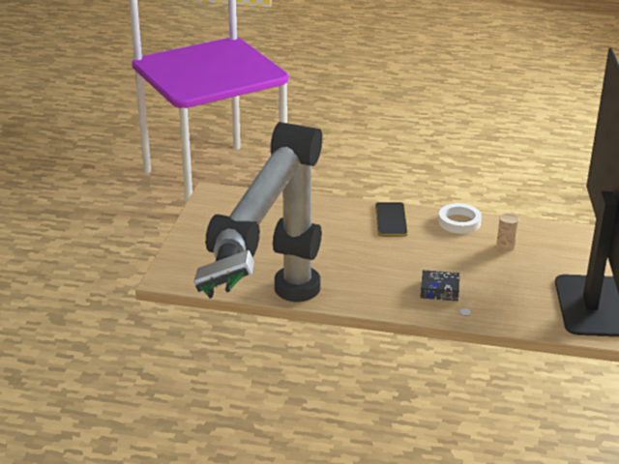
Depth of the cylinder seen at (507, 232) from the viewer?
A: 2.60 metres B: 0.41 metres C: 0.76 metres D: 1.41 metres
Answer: A: 2.60 metres
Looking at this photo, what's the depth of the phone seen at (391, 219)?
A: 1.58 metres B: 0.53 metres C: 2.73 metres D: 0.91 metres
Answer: C: 2.73 metres
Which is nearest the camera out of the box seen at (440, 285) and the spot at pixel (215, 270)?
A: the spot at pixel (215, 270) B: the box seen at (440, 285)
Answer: A: the spot at pixel (215, 270)
